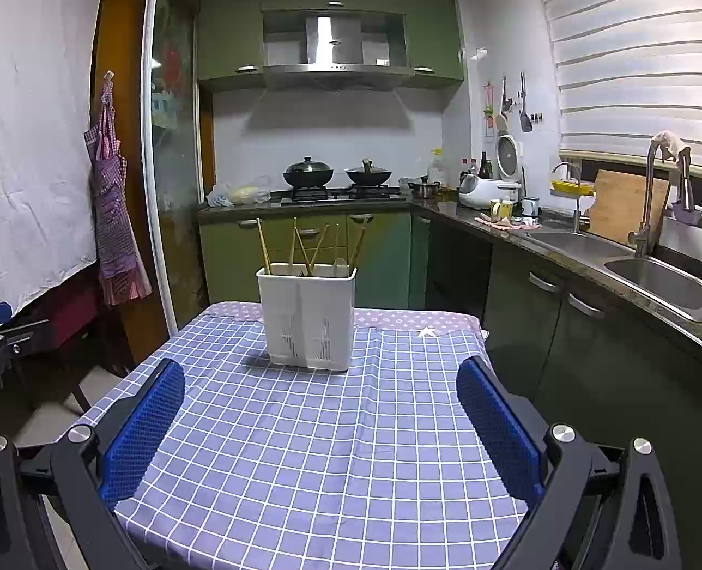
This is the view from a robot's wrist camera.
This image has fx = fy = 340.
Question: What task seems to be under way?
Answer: The grippers seem to be about to handle the chopsticks or their white holder on the table.

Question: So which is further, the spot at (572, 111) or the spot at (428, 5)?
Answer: The spot at (428, 5), by depth.

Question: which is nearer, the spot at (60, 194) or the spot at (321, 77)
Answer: Pretty sure it's the spot at (60, 194).

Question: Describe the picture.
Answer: Two blue-padded grippers face a white holder of chopsticks on a checked tablecloth, in a kitchen with green cabinets, a stove and a sink.

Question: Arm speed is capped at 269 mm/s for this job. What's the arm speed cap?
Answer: The arm speed is capped at 269 mm/s.

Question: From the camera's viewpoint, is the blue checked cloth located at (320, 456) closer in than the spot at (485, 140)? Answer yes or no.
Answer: yes

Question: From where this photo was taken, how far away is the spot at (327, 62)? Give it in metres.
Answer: Around 1.81 metres.

